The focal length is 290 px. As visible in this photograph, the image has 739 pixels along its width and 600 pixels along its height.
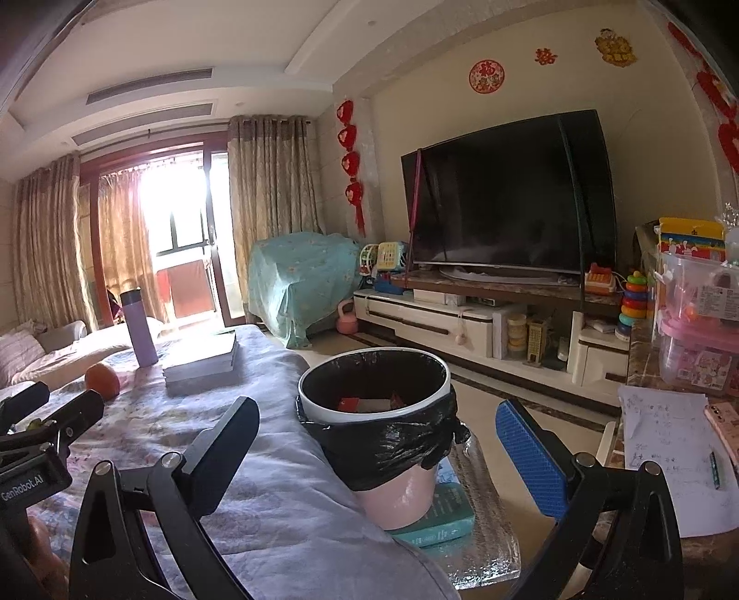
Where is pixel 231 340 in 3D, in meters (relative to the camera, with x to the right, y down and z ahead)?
(-0.319, 0.048, 0.571)

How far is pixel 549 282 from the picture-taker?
3.635 feet

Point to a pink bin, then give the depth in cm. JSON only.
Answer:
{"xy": [397, 489], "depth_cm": 31.5}

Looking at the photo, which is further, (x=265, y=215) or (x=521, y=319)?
(x=265, y=215)

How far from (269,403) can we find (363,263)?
1.756 metres

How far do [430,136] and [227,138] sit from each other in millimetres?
2001

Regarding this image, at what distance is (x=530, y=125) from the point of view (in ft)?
2.990

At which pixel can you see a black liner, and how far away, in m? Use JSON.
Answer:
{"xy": [393, 439], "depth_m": 0.278}

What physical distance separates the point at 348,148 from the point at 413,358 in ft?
7.070

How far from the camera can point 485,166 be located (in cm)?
118.6

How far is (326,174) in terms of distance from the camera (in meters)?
2.610

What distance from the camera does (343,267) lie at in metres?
2.061

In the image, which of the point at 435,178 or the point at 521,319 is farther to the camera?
the point at 435,178

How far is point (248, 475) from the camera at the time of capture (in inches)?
8.99

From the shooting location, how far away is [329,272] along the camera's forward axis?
201.9 cm

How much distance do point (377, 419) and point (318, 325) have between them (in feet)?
6.055

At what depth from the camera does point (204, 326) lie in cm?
286.0

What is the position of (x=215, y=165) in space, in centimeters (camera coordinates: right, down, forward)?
(-161.3, -152.4, 222.6)

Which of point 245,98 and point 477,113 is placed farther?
point 245,98
